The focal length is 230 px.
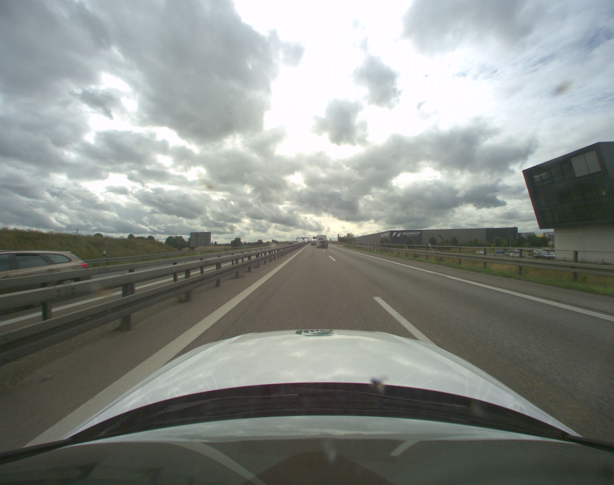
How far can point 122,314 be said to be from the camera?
376cm

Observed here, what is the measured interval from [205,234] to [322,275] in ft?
135

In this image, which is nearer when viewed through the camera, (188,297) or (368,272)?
(188,297)

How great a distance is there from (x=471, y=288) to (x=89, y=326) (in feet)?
29.1

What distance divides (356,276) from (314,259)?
32.2 ft

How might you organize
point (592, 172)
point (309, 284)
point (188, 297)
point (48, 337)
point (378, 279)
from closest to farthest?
point (48, 337), point (188, 297), point (309, 284), point (378, 279), point (592, 172)

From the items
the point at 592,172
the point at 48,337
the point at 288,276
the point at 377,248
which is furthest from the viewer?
the point at 592,172

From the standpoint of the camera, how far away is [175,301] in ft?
20.0

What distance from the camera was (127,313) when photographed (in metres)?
3.81

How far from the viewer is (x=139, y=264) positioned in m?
6.64

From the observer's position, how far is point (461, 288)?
23.5 ft

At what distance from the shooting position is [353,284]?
316 inches

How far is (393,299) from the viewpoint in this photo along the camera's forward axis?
19.2ft

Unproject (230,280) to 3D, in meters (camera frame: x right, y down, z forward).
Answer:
(-3.04, 1.50, 9.39)

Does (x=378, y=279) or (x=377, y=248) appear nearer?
(x=378, y=279)

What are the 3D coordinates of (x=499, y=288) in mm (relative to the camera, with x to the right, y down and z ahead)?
(5975, 1388, 7098)

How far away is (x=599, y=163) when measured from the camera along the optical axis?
45.2 meters

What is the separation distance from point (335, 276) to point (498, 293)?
5316 millimetres

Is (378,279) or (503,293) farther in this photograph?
(378,279)

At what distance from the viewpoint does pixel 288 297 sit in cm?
636

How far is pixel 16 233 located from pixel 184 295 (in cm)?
3537

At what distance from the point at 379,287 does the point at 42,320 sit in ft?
26.9

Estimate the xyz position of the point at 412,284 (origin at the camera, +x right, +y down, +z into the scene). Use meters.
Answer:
(3.61, 1.41, 7.87)
